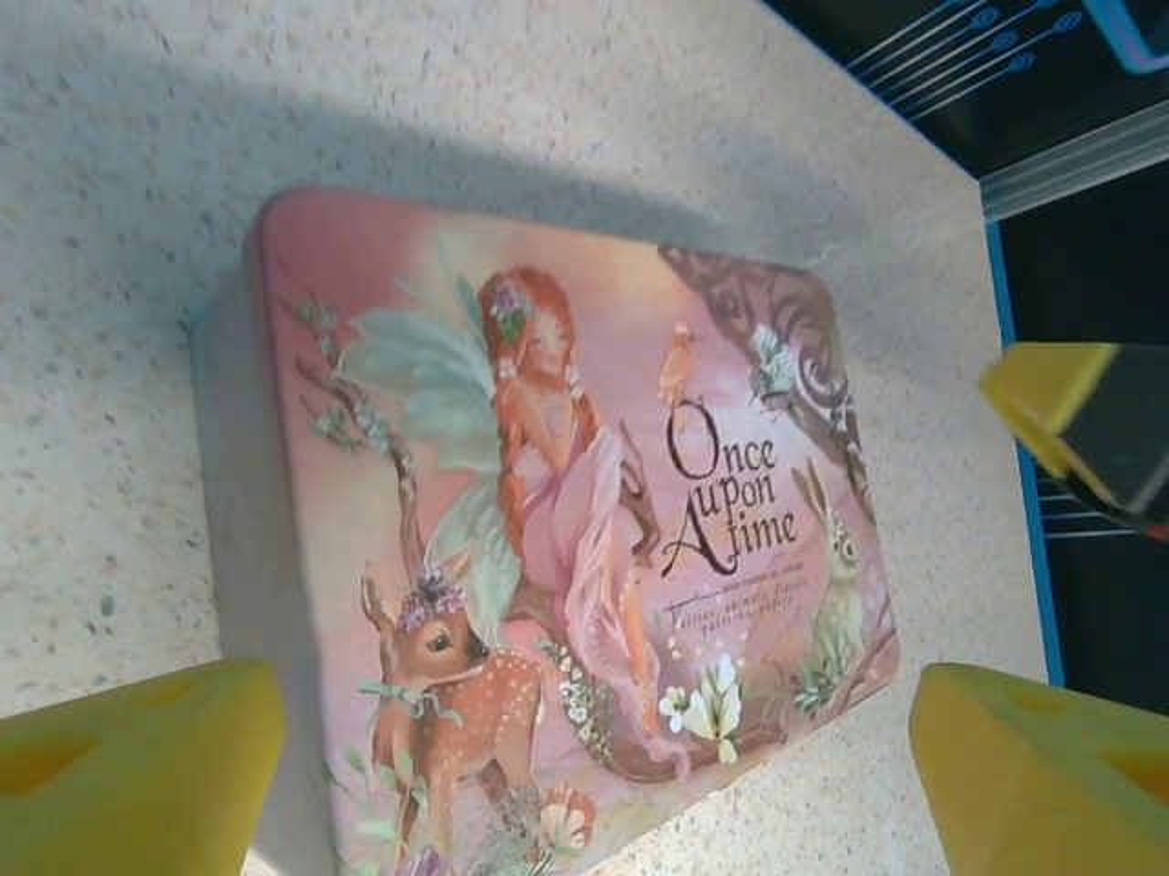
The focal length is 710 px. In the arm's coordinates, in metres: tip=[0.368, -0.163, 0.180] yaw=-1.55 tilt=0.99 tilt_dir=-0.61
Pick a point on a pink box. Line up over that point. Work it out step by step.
Pink box: at (545, 552)
Spot straight below the gripper: (344, 668)
Offset right in the picture ≈ 0.054 m
Offset up in the picture ≈ 0.029 m
Picture right, in the arm's axes = (cos(yaw), sin(yaw)) = (cos(-1.55), sin(-1.55)) = (0.021, -1.000)
Picture up, in the arm's axes = (-sin(yaw), cos(yaw)) = (1.000, 0.021)
Move = offset right × picture right + offset up × picture up = 0.054 × (0.021, -1.000) + 0.029 × (1.000, 0.021) = (0.030, -0.053) m
New position = tip + move = (0.368, -0.163) + (0.030, -0.053) = (0.398, -0.216) m
Length of the move = √(0.030² + (-0.053)²) = 0.061 m
Lined up before the move (within 0.02 m)? 0.061 ≥ 0.02, so no
